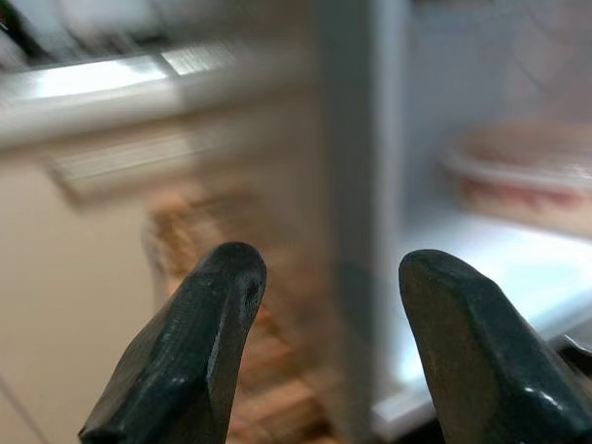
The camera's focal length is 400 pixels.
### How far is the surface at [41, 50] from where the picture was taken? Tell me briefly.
Maybe 81.4 centimetres.

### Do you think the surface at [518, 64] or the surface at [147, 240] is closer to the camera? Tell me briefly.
Going with the surface at [518, 64].

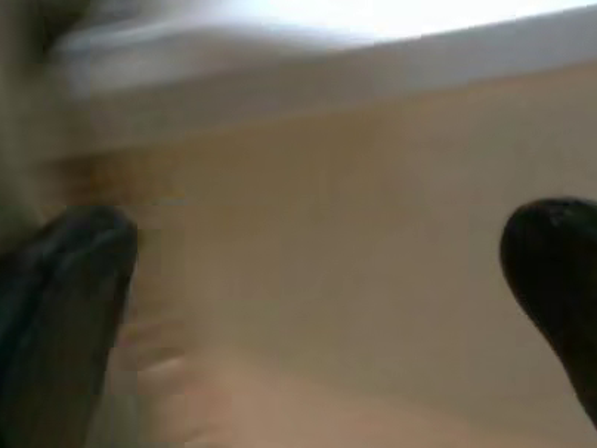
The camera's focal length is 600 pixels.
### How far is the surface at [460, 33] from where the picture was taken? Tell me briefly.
Maybe 32.8 centimetres.

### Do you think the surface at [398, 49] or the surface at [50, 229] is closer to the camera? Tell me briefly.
Going with the surface at [50, 229].

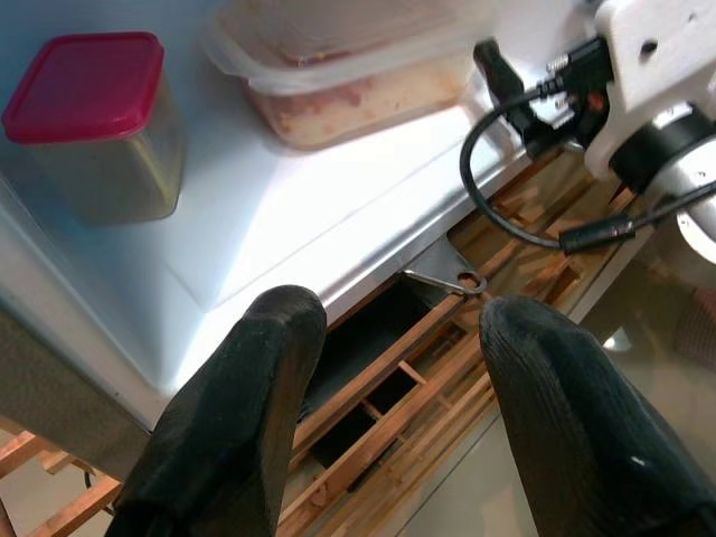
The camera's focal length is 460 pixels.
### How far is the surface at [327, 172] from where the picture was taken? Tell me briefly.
Maybe 31.8 centimetres.

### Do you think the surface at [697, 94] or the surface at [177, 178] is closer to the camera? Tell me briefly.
Going with the surface at [697, 94].

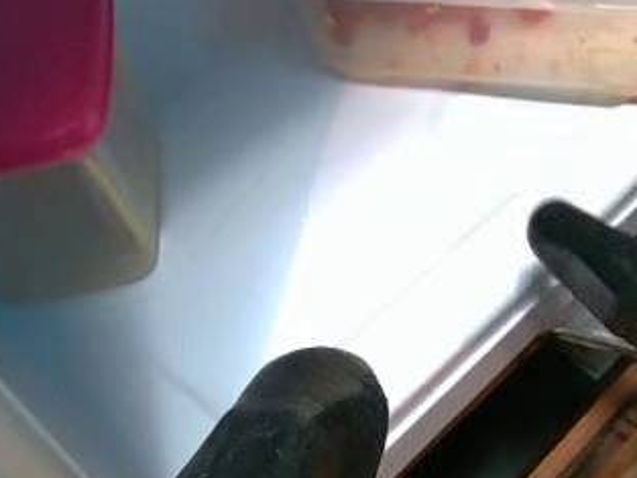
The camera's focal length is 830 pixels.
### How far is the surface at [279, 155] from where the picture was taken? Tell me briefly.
Maybe 34.0 centimetres.

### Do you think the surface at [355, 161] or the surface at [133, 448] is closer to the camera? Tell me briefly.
Going with the surface at [133, 448].

